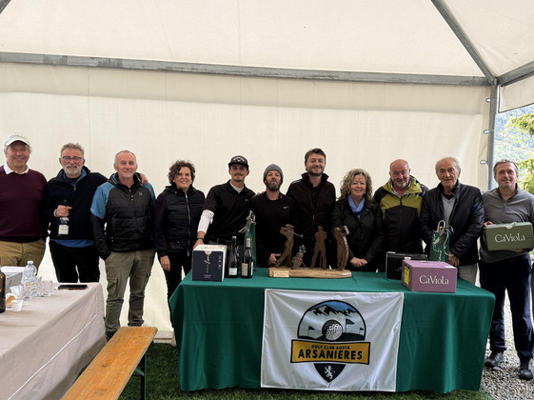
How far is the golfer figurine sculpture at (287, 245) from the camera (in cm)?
310.5
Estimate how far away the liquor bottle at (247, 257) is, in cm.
294.1
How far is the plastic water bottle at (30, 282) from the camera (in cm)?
236.3
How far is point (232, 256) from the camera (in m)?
2.900
